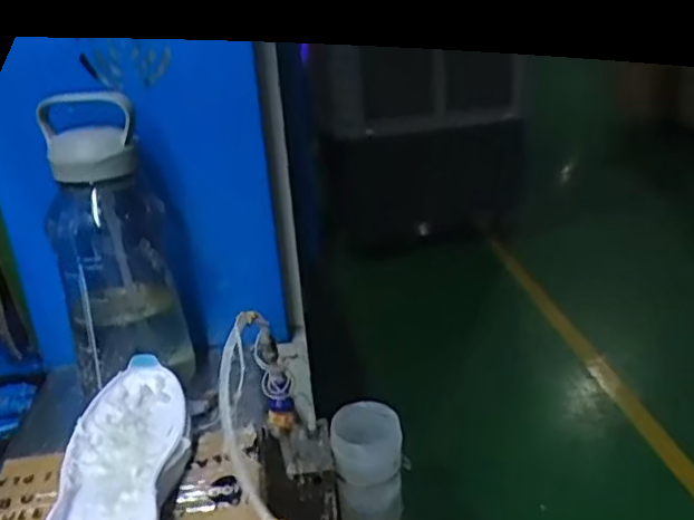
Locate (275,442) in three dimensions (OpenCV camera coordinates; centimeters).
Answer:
(-7.0, 17.8, 69.7)

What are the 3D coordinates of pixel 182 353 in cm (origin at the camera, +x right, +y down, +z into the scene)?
(-18.0, 10.2, 78.1)

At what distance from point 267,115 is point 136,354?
11.09 inches

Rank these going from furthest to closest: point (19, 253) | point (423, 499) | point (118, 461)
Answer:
point (423, 499) > point (19, 253) > point (118, 461)

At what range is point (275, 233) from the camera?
0.790 m

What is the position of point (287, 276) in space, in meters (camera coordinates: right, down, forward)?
(-0.070, 0.019, 0.833)

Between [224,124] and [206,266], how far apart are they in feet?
0.567

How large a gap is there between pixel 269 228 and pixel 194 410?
0.212 m

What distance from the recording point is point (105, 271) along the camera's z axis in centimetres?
68.8

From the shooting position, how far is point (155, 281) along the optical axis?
0.766 meters

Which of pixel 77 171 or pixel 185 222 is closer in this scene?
pixel 77 171

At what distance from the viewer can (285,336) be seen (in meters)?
0.857

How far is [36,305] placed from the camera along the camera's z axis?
77.5 cm

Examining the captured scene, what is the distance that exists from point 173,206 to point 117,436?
261mm

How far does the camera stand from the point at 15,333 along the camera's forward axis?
0.851m

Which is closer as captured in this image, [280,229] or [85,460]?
[85,460]

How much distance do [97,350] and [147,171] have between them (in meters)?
0.203

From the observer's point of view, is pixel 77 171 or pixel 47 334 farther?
pixel 47 334

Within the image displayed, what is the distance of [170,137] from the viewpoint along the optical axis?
2.465ft

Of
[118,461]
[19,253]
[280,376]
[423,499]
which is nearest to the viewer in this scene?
[118,461]

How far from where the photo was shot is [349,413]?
0.796 metres

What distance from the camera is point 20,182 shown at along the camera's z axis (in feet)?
2.278

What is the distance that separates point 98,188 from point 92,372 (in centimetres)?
18.7
